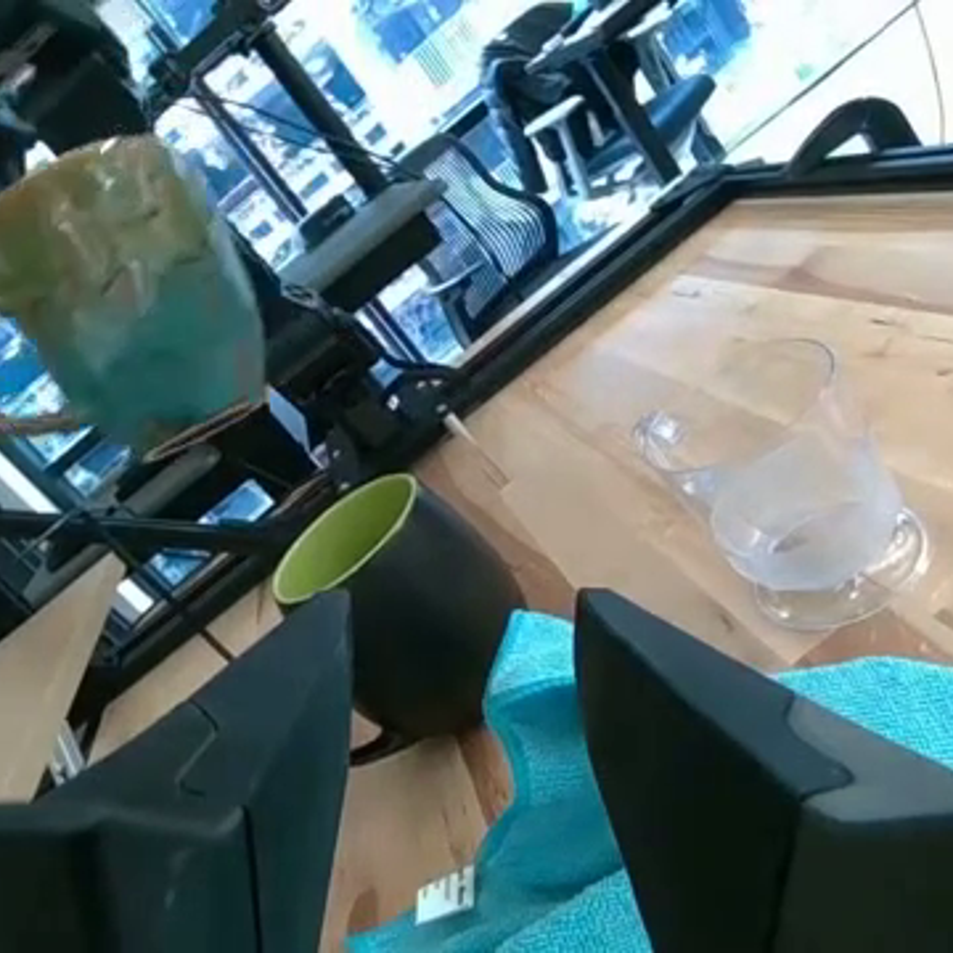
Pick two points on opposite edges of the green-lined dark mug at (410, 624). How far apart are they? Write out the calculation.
True size ≈ 12.7 cm
Edge pixels: (349, 495), (461, 729)
Apparent size = √((461 - 349)² + (729 - 495)²) = 259 px
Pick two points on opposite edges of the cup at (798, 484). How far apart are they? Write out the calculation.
True size ≈ 6.8 cm
Edge pixels: (718, 546), (870, 431)
Apparent size = √((870 - 718)² + (546 - 431)²) = 191 px
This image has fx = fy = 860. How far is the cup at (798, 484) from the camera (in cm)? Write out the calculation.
Depth = focal length × true size / apparent size = 860 × 6.8 / 191 = 30.6 cm
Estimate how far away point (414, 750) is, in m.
0.425
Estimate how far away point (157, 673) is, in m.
0.788
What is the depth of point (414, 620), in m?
0.370
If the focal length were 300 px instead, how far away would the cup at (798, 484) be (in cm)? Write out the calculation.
Depth = focal length × true size / apparent size = 300 × 6.8 / 191 = 10.7 cm
